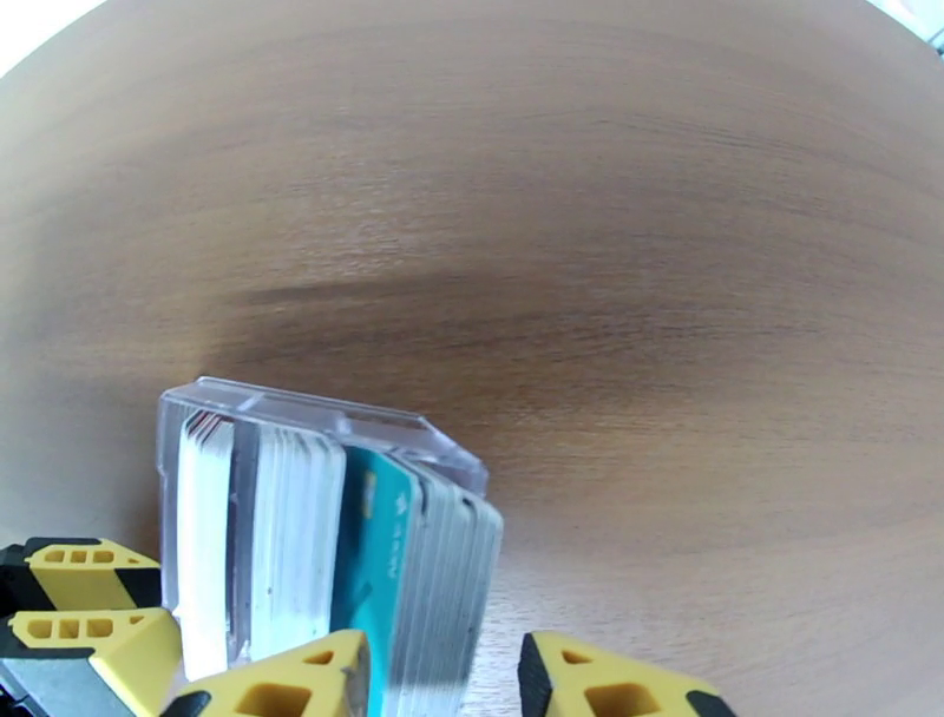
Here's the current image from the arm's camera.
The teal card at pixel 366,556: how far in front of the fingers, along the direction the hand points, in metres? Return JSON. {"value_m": 0.017}
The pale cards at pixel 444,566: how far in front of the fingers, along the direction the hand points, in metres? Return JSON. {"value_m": 0.011}
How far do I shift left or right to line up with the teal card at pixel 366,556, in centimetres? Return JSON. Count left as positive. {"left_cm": 2.4}
